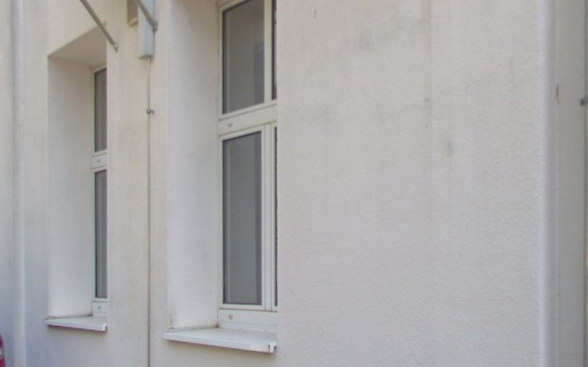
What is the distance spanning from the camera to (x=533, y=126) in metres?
2.77

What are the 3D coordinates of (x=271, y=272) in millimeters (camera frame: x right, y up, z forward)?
(-140, -550, 4468)

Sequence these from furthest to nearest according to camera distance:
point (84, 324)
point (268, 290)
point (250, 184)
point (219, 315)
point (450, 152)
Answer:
1. point (84, 324)
2. point (250, 184)
3. point (219, 315)
4. point (268, 290)
5. point (450, 152)

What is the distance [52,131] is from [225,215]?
2.26 m

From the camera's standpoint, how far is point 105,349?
526cm

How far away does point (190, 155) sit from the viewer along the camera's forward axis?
4893 millimetres

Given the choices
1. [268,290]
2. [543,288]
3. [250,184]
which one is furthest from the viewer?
[250,184]

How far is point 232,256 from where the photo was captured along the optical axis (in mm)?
5036

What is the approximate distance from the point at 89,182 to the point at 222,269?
7.20 feet

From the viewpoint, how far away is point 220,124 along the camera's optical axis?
5.02 meters

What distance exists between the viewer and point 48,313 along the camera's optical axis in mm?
6174

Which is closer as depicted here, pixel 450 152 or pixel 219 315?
pixel 450 152

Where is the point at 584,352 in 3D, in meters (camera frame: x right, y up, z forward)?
(1.11, -0.63, 2.65)

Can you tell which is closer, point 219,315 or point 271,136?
point 271,136

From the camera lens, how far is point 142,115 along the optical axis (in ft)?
16.6

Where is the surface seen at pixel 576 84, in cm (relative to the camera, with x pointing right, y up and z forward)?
(111, 37, 284)

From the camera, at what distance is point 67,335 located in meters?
5.80

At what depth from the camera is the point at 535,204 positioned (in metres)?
2.75

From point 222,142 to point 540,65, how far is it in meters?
2.68

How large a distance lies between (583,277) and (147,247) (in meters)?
2.97

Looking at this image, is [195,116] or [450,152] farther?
[195,116]

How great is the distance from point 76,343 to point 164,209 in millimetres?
1654

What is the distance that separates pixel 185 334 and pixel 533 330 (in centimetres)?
242
